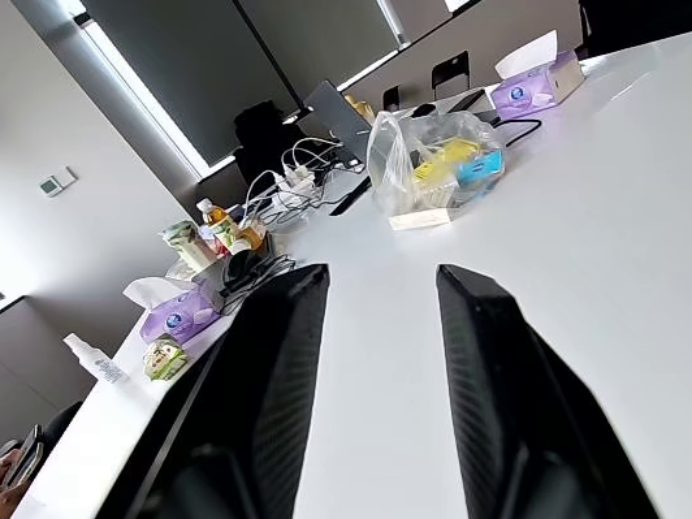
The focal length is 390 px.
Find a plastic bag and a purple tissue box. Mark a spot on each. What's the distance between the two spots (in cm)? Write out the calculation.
Plastic bag: at (433, 161), depth ≈ 56.0 cm
Purple tissue box: at (540, 87), depth ≈ 67.0 cm
Offset in the image plane ≈ 24.5 cm
Depth offset = 67.0 - 56.0 = 11.0 cm
Total distance = √(offset in the image plane² + depth offset²) = √(24.5² + 11.0²) = 26.9 cm
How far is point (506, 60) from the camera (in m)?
0.750
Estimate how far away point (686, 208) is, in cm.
30.7
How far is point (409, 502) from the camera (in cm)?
23.1
